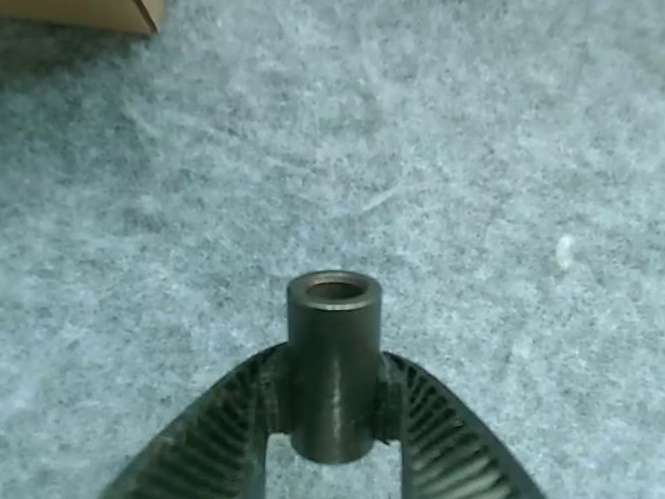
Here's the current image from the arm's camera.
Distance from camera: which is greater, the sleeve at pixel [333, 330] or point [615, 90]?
Point [615, 90].

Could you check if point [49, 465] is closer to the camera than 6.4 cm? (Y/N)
N.

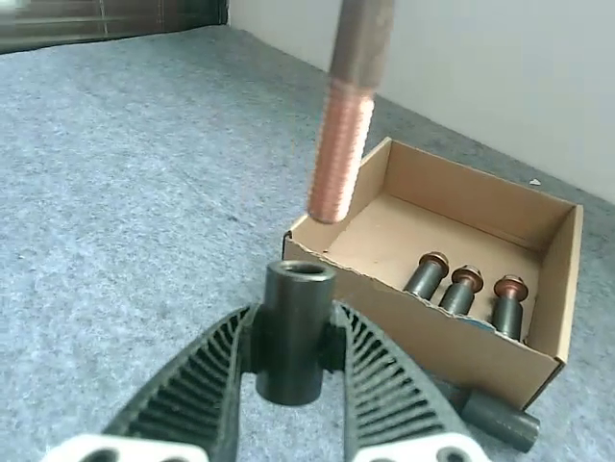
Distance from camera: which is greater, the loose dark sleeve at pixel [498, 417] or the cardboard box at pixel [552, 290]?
The cardboard box.

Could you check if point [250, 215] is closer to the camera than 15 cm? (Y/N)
N.

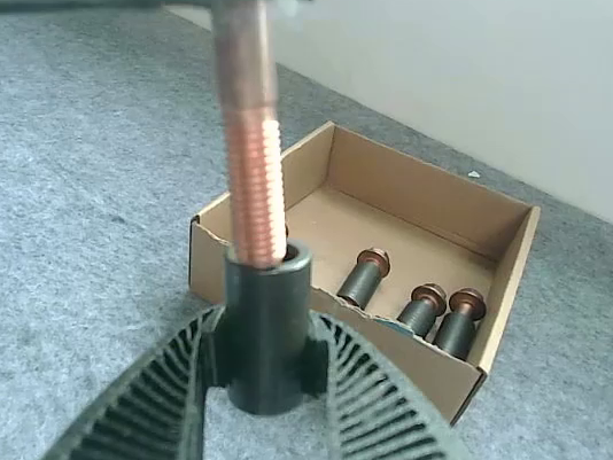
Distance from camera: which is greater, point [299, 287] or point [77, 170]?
Point [77, 170].

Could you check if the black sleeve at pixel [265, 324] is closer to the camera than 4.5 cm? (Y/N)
N.

